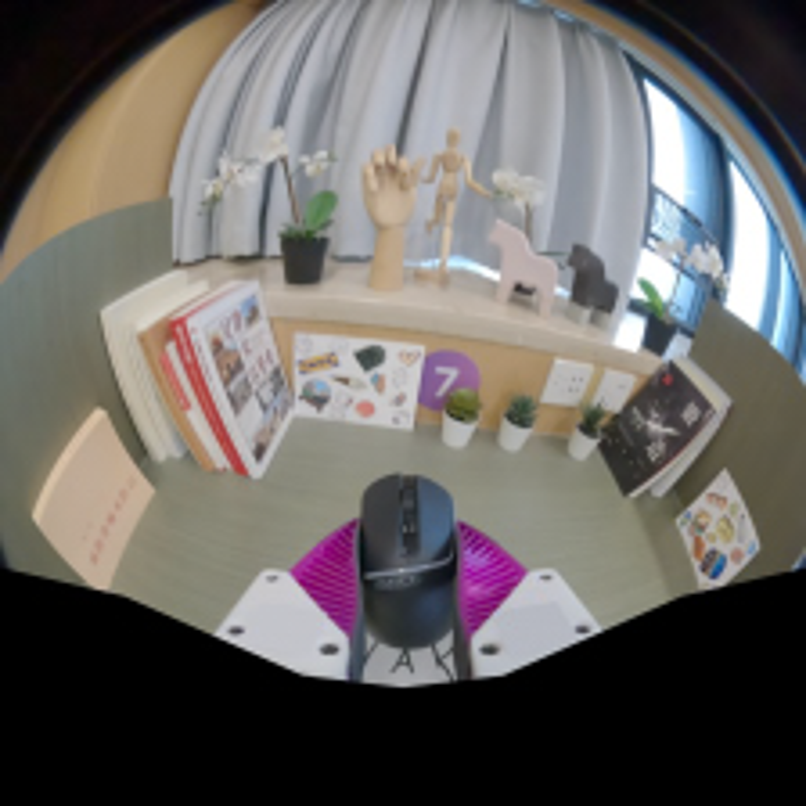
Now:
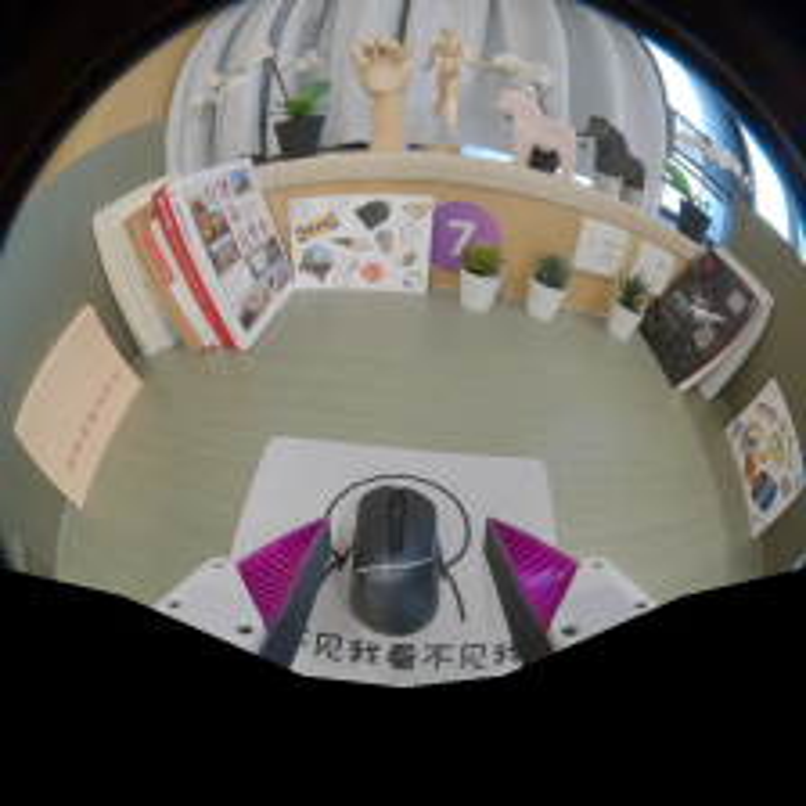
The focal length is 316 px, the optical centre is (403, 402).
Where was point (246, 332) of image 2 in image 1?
[257, 463]
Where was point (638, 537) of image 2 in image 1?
hidden
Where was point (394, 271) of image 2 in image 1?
[385, 409]
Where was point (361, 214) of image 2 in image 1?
[359, 356]
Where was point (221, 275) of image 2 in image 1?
[238, 414]
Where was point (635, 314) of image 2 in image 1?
[592, 439]
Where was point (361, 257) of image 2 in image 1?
[356, 394]
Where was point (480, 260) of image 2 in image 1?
[461, 408]
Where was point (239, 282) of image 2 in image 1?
[252, 418]
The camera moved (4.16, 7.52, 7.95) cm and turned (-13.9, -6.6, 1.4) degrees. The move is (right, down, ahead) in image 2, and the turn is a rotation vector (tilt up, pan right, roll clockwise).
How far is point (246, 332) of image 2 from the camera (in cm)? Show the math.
Same point in image 1: (257, 463)
Lens distortion: too large to triangulate
Depth by eye ≈ 34.9 cm
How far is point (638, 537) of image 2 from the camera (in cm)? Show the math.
Same point in image 1: hidden, so can't triangulate
Depth by eye ≈ 20.9 cm
